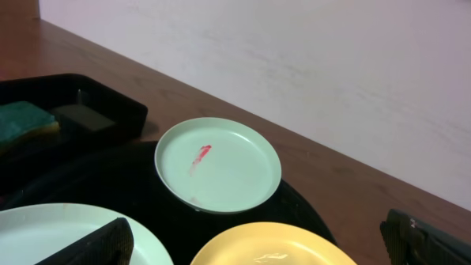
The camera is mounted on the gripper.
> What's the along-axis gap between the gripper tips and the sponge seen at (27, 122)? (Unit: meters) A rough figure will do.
0.24 meters
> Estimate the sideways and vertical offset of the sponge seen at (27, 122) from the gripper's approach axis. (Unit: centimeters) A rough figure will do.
Left: 30 centimeters, down: 4 centimeters
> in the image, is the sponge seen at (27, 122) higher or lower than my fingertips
Higher
